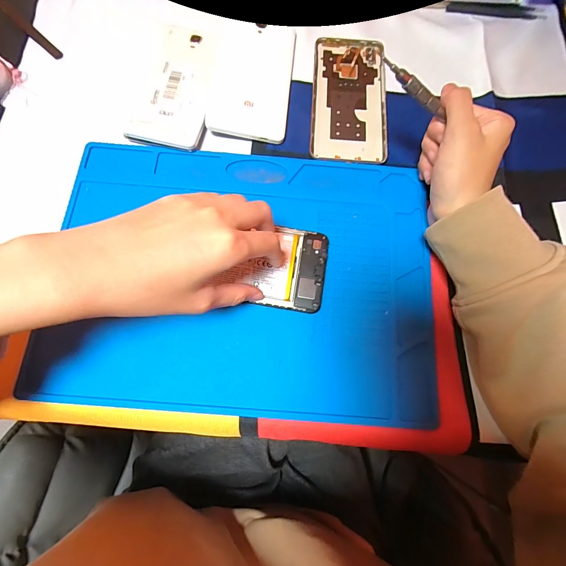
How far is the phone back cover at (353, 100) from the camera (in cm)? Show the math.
Opposite edges: (354, 39), (348, 161)
Actual size parallel to the image plane ≈ 12.6 cm
Size in the image = √((354 − 348)² + (161 − 39)²) = 122 px
Focal length ≈ 300 px
Distance from the camera = focal length × actual size / size in the image = 300 × 12.6 / 122 = 31.0 cm
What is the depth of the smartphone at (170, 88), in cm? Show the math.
Opposite edges: (189, 29), (159, 145)
Actual size parallel to the image plane ≈ 11.9 cm
Size in the image = √((189 − 159)² + (145 − 29)²) = 120 px
Distance from the camera = focal length × actual size / size in the image = 300 × 11.9 / 120 = 29.8 cm
